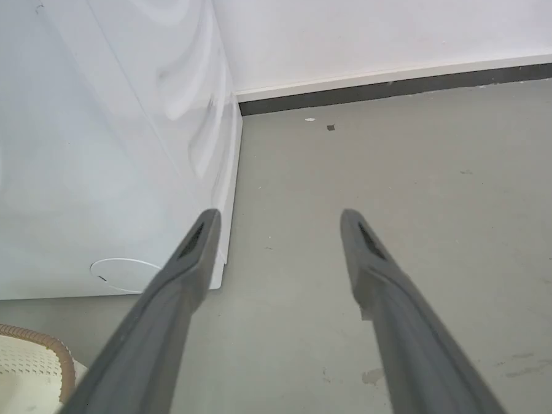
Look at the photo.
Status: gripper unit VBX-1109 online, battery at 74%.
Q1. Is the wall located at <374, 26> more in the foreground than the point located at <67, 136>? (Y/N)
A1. N

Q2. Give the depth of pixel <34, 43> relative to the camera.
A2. 181 mm

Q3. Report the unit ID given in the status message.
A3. The unit ID is VBX-1109.

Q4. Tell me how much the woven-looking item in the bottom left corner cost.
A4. Can't tell from the photo.

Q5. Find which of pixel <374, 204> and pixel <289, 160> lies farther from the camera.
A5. Pixel <289, 160>

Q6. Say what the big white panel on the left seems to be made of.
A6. It seems to be made of smooth, painted sheet metal.

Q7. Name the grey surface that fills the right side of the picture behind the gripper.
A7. The floor.

